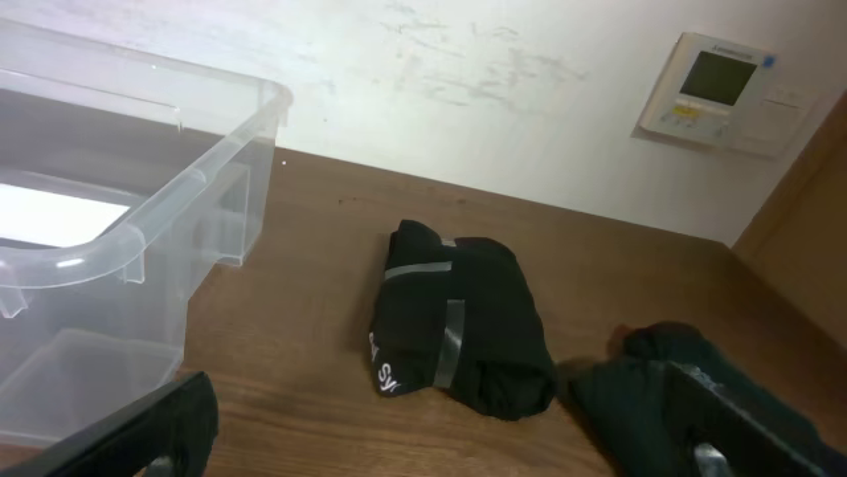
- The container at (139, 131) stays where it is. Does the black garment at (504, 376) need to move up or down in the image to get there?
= up
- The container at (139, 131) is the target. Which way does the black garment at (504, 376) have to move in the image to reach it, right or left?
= left
